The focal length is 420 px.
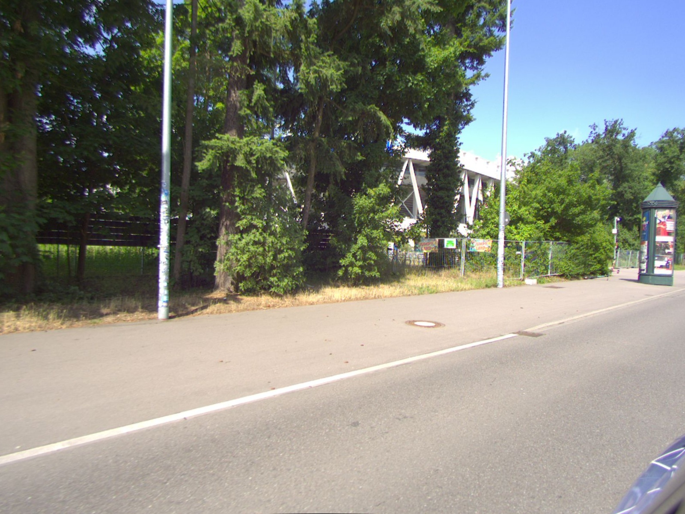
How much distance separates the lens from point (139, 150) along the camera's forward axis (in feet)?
36.4

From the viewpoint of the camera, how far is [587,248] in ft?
95.4

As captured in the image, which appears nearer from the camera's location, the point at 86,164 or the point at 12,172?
the point at 12,172

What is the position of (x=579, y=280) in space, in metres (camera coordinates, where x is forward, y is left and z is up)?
(23.84, -12.90, -1.25)

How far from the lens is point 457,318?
10012 millimetres

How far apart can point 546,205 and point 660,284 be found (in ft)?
22.9

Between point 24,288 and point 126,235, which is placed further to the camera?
point 126,235

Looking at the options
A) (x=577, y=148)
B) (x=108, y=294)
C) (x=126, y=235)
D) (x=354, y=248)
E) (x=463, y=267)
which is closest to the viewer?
(x=108, y=294)

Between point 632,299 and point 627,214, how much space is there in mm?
51450

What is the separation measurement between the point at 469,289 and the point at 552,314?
5.38 metres

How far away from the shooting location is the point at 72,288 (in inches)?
447

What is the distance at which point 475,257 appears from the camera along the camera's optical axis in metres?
23.2

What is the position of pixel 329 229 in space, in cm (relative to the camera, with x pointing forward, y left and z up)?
(1777, 56, 109)

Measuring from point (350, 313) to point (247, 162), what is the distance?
4474 millimetres

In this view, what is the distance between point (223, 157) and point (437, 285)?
937 centimetres

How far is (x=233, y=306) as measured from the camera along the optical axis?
1003cm

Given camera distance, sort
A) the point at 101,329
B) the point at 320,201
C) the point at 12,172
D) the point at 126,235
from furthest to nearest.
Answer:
the point at 320,201 > the point at 126,235 > the point at 12,172 > the point at 101,329

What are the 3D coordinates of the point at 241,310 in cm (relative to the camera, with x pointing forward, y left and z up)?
(991, 238, -121)

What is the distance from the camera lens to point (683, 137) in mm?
63497

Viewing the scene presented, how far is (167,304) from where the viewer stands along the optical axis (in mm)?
9769

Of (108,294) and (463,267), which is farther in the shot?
(463,267)

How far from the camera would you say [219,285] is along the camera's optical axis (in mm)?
11361

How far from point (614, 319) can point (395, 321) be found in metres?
5.60
